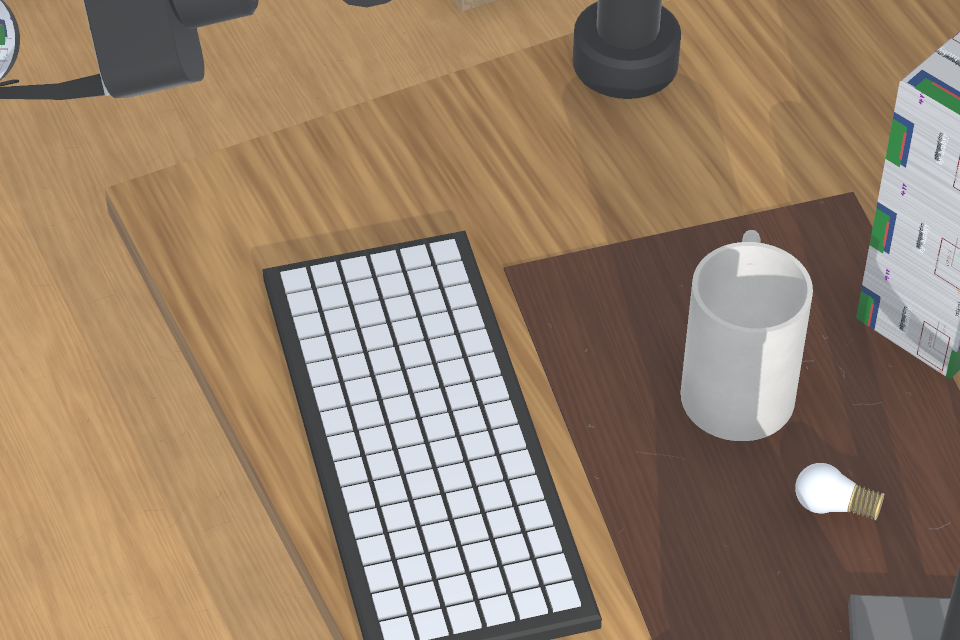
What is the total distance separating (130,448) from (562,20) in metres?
0.721

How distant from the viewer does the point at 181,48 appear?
1457 millimetres

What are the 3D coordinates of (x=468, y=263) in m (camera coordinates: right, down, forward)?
(-0.007, -0.035, 1.573)

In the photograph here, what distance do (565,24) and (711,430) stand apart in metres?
1.313

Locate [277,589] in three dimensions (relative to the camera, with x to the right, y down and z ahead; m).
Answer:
(-0.182, 0.242, 2.272)

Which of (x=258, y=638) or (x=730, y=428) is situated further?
(x=258, y=638)

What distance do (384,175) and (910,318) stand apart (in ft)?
1.161

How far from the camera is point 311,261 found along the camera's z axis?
1.573 m

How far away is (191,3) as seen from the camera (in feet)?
4.750

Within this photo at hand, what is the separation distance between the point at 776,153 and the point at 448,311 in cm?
26.1

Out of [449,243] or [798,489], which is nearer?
[798,489]

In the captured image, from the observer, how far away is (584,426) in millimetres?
1506

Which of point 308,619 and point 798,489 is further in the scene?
point 308,619

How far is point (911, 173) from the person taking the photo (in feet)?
4.740

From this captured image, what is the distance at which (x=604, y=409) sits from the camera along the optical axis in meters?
1.514

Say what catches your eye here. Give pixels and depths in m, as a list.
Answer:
- mug (743, 362): 1.444 m

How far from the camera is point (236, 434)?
150.4 centimetres

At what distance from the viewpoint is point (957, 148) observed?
140.5 centimetres
